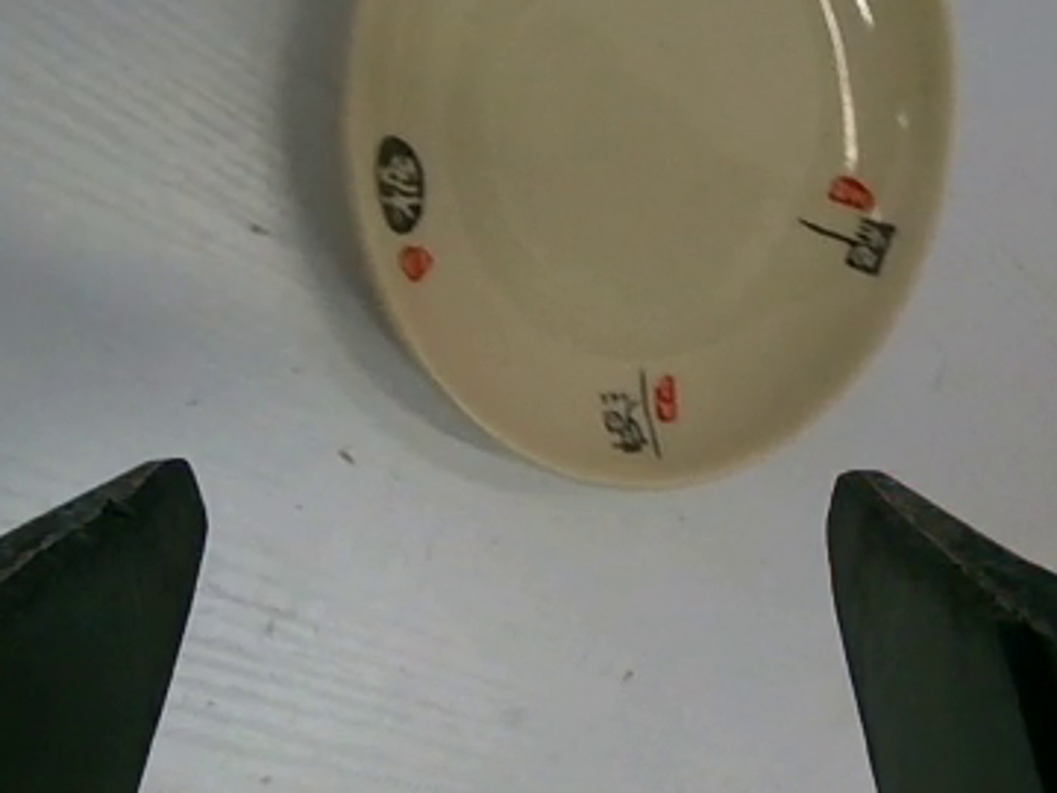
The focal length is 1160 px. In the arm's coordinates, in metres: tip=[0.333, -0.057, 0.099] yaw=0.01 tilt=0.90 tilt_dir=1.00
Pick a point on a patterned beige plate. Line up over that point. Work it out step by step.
Patterned beige plate: pixel (647, 116)
Going straight down, the gripper lands at: (283, 392)
Gap right in the image ≈ 0.078 m
Gap up in the image ≈ 0.051 m
Image right, in the arm's axes = (cos(yaw), sin(yaw)) = (cos(0.01), sin(0.01)) = (1.000, 0.010)
Image up, in the arm's axes = (-sin(yaw), cos(yaw)) = (-0.010, 1.000)
Move = gap right × image right + gap up × image up = 0.078 × (1.000, 0.010) + 0.051 × (-0.010, 1.000) = (0.077, 0.052) m
New position = tip + move = (0.333, -0.057) + (0.077, 0.052) = (0.410, -0.005) m
Distance to move = √(0.077² + 0.052²) = 0.093 m
Lined up before moving (within 0.02 m)? 0.093 ≥ 0.02, so no
